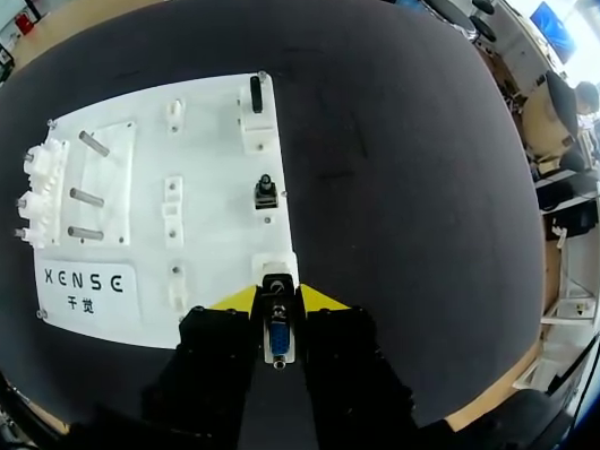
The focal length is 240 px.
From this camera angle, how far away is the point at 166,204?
0.576ft

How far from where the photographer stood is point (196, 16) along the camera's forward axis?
21.2cm

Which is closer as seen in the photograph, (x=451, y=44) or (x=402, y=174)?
(x=402, y=174)

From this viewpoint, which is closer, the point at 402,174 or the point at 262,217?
the point at 262,217

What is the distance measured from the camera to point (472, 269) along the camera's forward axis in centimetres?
22.5

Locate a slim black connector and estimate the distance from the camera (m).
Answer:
(257, 95), 0.158 m

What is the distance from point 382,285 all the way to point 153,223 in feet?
0.677

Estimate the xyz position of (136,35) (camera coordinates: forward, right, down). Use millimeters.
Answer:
(195, -230, -261)

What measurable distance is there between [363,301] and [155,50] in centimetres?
36.9

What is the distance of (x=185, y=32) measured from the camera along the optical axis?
20.6 centimetres

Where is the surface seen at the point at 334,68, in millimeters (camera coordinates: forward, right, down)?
(227, 41, -176)

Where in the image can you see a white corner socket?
(279, 268)

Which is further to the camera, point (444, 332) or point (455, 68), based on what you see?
point (455, 68)

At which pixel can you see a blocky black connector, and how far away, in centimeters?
(266, 190), 17.0 centimeters

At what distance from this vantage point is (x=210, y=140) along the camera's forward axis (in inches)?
7.44

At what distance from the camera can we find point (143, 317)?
0.533 feet

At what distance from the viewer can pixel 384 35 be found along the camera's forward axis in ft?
0.823

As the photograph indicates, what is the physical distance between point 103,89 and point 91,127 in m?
0.060

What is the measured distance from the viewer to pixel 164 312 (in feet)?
0.549

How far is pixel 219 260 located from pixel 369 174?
15.4cm
